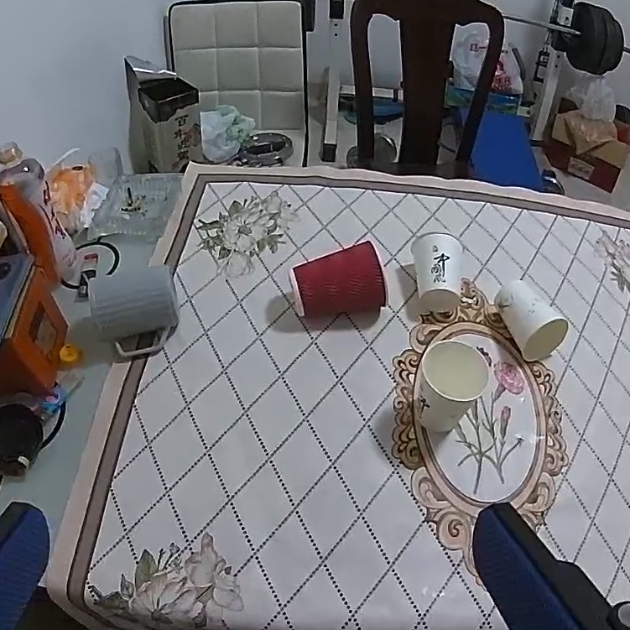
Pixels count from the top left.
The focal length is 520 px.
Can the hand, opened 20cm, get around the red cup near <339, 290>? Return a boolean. true
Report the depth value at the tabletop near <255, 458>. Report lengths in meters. 0.548m
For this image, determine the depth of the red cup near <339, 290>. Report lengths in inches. 23.7in
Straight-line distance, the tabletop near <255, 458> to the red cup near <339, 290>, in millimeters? 219mm
